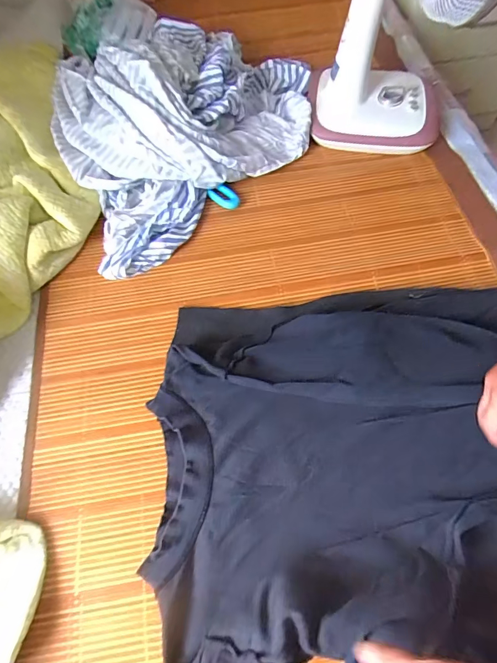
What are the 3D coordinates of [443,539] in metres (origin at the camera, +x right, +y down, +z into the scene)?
(0.206, 0.220, 0.397)

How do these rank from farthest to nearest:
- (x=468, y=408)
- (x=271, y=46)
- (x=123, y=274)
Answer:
1. (x=271, y=46)
2. (x=123, y=274)
3. (x=468, y=408)

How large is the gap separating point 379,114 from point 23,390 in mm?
770

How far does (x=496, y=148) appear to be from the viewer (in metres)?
1.569

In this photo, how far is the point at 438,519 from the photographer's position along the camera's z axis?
41.3cm

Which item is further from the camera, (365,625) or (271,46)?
(271,46)

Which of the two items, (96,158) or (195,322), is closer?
(195,322)

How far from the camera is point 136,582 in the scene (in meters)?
0.407

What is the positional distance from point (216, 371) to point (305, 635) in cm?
27.7

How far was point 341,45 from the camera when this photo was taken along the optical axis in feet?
2.085

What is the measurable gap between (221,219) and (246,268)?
117 millimetres

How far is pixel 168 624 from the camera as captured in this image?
37.4 centimetres

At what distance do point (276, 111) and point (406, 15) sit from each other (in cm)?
49.8

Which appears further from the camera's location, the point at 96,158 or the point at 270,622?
the point at 96,158

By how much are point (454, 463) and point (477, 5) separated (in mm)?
561

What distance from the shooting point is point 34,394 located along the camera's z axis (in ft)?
1.691

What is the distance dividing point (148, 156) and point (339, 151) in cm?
36.3

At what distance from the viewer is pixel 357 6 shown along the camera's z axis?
1.887 feet

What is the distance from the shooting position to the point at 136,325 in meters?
0.556

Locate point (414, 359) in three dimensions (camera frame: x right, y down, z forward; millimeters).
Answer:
(211, 35, 477)

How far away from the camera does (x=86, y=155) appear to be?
642 millimetres

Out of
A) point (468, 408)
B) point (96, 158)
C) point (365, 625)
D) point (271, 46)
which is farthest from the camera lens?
point (271, 46)

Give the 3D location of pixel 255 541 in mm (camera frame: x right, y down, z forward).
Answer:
(8, 229, 411)
